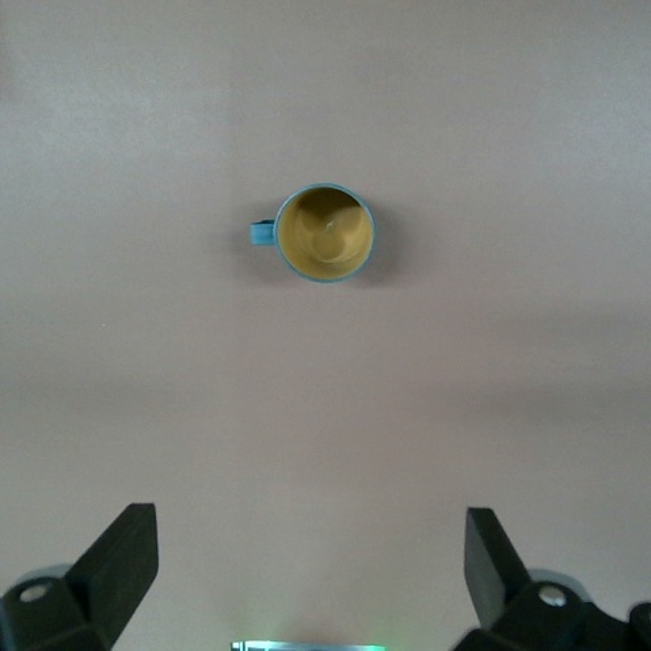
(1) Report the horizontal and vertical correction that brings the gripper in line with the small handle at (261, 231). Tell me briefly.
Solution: It needs 7.0 cm to the left and 11.1 cm up.
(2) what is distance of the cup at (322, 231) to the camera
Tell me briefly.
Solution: Somewhere near 52.4 cm.
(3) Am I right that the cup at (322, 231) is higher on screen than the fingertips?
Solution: Yes.
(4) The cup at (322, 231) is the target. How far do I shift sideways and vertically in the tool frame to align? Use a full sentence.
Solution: The gripper should go 1.4 cm to the left and 11.3 cm up.
